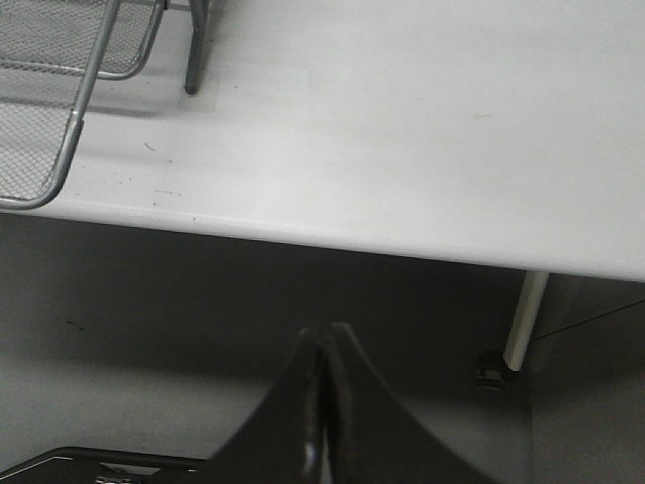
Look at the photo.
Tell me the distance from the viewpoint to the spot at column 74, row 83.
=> 16.1 inches
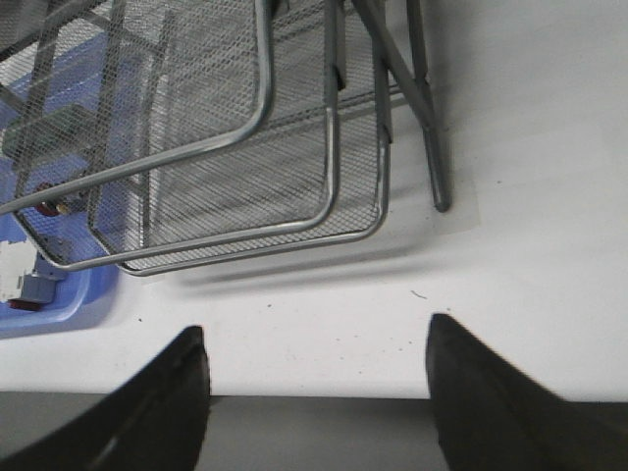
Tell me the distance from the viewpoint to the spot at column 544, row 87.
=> 12.1 inches
